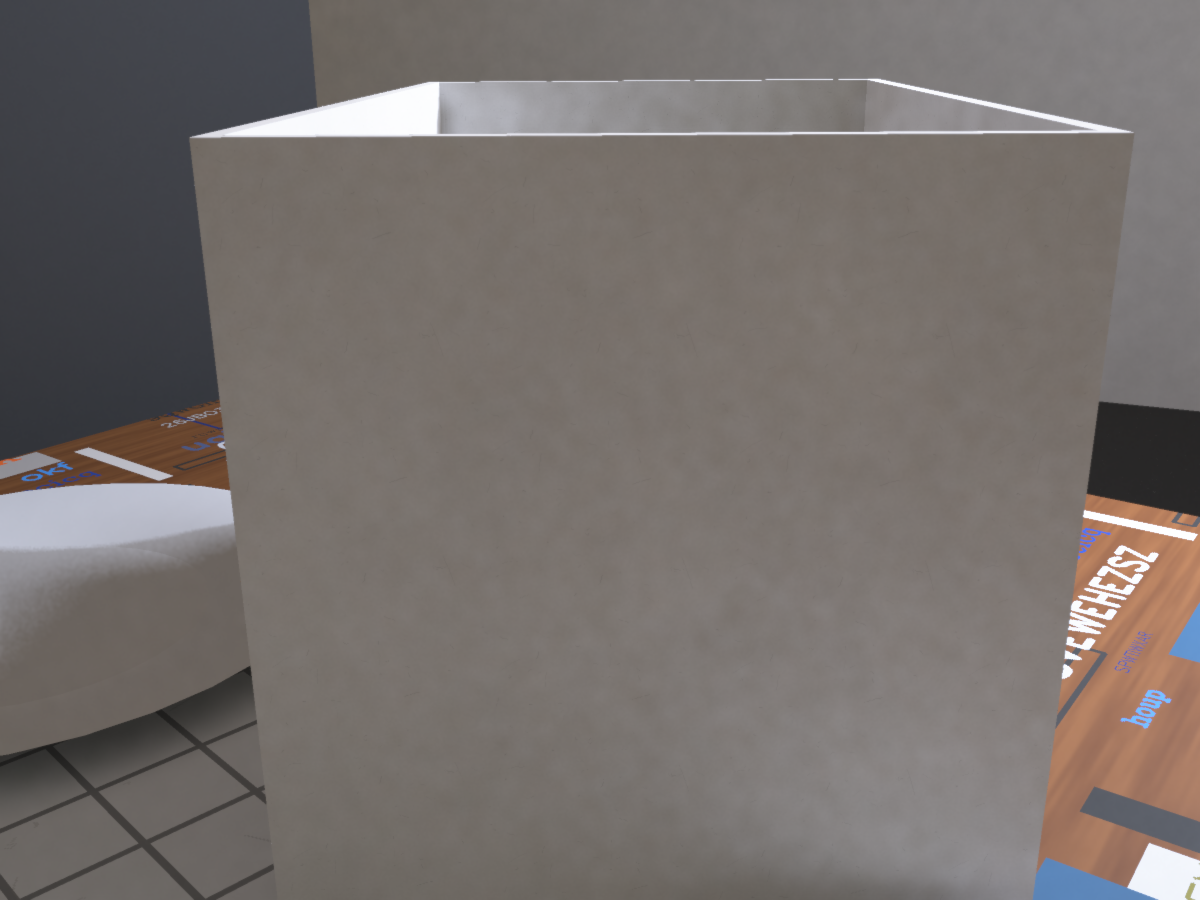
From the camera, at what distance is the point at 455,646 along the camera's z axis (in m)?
0.297

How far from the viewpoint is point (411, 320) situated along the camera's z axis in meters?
0.271

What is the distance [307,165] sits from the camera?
0.854 feet

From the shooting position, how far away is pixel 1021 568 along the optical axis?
0.934 feet

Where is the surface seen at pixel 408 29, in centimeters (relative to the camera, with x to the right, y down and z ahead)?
(-64.3, -141.2, 405.2)

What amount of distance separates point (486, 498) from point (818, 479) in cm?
7.8

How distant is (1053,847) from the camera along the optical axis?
1.236 feet

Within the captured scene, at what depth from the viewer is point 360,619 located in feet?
0.971

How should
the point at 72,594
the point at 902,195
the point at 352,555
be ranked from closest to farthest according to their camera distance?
1. the point at 902,195
2. the point at 352,555
3. the point at 72,594

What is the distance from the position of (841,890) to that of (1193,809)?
152mm

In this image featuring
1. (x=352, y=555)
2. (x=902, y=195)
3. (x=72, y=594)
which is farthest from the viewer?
(x=72, y=594)

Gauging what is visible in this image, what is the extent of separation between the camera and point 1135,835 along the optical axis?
0.382 meters

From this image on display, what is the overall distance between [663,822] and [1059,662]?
107 millimetres

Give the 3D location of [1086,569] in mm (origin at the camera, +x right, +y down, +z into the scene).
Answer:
(230, 56, 570)

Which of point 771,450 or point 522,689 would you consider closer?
point 771,450

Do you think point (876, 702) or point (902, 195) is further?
point (876, 702)

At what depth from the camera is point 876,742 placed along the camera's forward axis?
0.302m

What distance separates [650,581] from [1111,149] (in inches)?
5.47

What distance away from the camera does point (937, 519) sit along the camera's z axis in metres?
0.282

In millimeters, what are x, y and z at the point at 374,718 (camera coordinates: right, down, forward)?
(-57, 68, 305)

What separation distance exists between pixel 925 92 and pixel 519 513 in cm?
23.3

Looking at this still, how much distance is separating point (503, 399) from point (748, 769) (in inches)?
4.49
